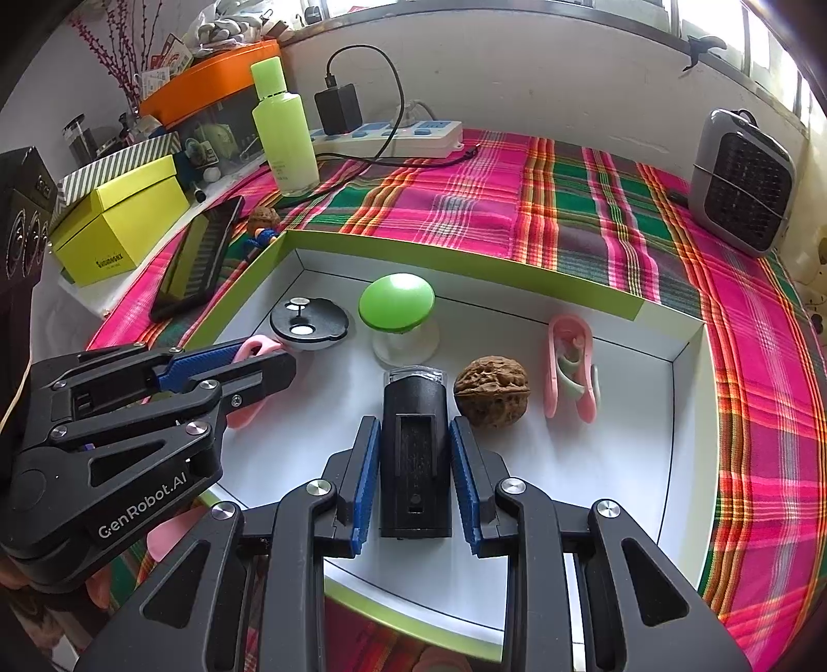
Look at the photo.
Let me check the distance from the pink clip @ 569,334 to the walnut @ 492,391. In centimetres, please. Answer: Approximately 5.0 centimeters
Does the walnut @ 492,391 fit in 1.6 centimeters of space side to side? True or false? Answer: False
